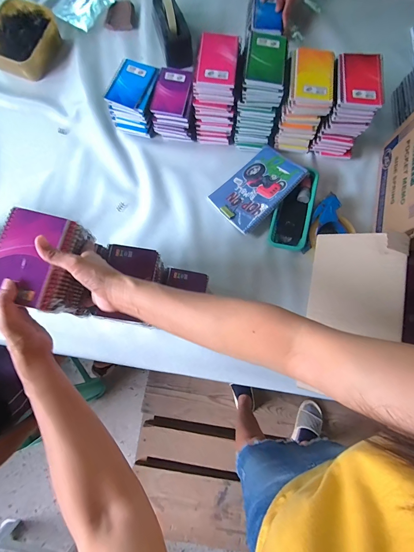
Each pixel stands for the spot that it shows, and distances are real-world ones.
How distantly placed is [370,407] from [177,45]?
1021 millimetres

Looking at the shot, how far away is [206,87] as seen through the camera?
2.118ft

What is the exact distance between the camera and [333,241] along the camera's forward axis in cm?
51.4

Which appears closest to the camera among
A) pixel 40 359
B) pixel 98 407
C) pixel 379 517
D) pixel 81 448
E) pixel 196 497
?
pixel 379 517

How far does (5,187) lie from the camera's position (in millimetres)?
816

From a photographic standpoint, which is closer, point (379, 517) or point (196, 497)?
point (379, 517)

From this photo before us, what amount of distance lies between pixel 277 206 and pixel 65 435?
649mm

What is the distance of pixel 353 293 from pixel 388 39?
1044mm

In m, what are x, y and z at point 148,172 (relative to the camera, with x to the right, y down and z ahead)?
(-0.165, -0.294, 0.822)

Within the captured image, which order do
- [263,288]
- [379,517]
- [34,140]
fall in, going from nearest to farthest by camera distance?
1. [379,517]
2. [263,288]
3. [34,140]

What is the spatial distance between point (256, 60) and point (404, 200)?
0.462 meters

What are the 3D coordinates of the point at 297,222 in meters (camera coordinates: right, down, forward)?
(0.235, -0.139, 0.750)

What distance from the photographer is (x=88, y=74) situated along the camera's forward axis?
2.937ft

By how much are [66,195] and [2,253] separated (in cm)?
45.9

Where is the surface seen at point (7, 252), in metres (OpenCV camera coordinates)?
(-0.273, -0.032, 0.397)

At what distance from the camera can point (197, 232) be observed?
77.8 cm

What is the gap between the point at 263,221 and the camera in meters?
0.753

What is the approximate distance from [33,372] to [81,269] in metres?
0.151

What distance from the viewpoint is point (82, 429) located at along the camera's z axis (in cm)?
34.4

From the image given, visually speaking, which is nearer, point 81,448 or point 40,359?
point 81,448

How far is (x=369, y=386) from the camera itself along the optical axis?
22.1 cm

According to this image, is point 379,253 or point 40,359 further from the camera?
point 379,253

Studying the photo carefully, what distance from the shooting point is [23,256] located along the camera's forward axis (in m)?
0.399
